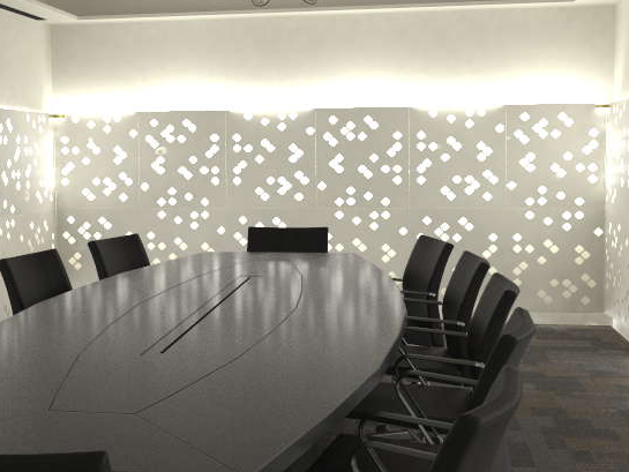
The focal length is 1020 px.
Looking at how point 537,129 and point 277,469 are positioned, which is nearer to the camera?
point 277,469

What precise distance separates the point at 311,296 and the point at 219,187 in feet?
10.9

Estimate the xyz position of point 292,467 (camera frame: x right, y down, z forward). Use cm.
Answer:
(-6, 65, 288)

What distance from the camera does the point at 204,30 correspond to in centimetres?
682

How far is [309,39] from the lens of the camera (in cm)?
677

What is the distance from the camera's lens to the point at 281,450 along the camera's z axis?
1764 mm

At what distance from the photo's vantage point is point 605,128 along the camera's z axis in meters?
6.52

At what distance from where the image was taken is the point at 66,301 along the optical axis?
340 cm

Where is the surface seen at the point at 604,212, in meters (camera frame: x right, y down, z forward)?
(1.78, -0.15, 6.57)

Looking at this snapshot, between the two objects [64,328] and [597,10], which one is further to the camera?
[597,10]

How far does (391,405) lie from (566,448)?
122 cm

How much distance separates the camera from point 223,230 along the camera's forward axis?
22.7 ft

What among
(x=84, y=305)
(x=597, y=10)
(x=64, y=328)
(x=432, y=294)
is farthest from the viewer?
(x=597, y=10)

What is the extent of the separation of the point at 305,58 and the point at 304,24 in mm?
220

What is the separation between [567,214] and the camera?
6.73 meters

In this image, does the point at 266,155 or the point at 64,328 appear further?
the point at 266,155

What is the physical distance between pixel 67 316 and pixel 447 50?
4.20 meters

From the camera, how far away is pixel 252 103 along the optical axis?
6.84 m

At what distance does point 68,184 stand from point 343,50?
80.9 inches

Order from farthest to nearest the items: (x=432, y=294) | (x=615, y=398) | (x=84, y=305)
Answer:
(x=615, y=398) > (x=432, y=294) > (x=84, y=305)

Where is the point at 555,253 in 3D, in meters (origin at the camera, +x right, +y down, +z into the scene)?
(1.50, 0.11, 6.62)

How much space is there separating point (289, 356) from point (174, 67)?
4.64 m

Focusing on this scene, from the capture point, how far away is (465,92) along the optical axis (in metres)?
6.71
